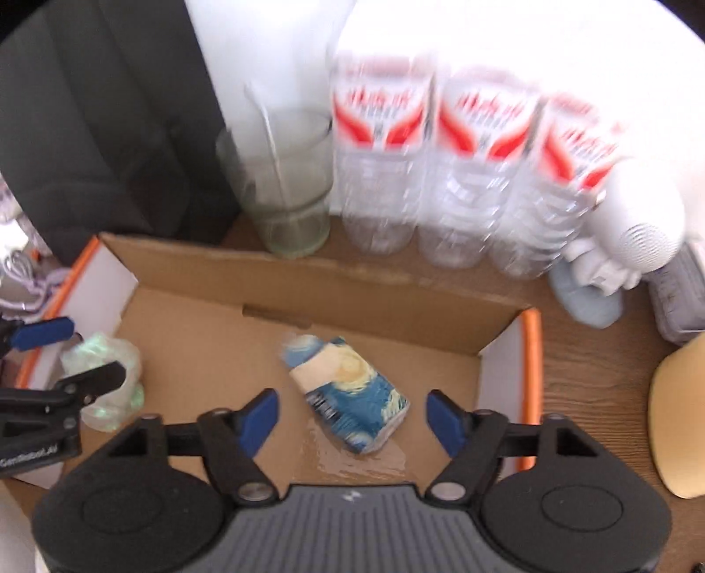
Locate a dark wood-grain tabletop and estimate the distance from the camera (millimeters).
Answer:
[573,353], 219 millimeters

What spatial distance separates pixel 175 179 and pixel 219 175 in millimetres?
58

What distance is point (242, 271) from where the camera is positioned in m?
0.206

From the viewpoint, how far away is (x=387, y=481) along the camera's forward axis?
7.15 inches

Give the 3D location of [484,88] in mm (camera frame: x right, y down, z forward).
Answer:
(71, -125, 137)

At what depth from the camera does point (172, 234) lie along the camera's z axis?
21.6cm

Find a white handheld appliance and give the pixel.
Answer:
(639, 229)

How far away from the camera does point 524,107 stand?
0.139 metres

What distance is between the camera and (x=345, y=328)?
0.764ft

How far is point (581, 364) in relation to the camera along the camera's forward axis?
8.41 inches

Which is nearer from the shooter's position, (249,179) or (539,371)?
(539,371)

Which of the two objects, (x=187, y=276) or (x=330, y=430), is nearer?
(x=330, y=430)

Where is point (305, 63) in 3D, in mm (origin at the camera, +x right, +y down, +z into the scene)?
(-36, -187, 186)

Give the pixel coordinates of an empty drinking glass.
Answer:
(287, 185)

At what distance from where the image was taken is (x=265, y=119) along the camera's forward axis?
8.56 inches

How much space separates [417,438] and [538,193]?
0.180 m

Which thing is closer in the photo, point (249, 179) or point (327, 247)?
point (249, 179)

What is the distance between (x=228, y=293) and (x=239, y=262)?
0.149 feet

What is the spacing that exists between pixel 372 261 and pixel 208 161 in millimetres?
164

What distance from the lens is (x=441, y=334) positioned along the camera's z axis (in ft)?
0.693
